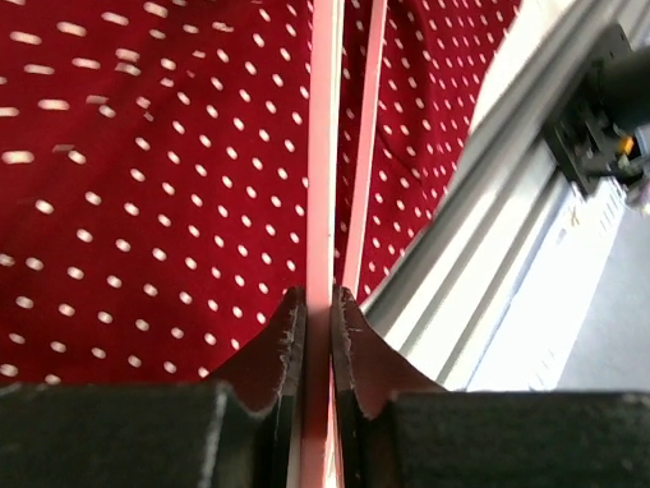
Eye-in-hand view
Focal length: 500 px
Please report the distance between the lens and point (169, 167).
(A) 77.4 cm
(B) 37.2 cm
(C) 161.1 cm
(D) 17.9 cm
(D) 17.9 cm

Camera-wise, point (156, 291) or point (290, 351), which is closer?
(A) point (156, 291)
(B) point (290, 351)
(B) point (290, 351)

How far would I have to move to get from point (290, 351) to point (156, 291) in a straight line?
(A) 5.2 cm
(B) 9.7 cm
(B) 9.7 cm

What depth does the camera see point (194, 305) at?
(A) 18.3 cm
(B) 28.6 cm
(A) 18.3 cm

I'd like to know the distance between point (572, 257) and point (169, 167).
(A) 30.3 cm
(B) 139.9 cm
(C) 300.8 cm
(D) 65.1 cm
(A) 30.3 cm

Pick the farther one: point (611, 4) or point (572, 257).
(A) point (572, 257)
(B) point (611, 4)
(B) point (611, 4)

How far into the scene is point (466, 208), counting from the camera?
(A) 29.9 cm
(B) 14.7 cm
(A) 29.9 cm

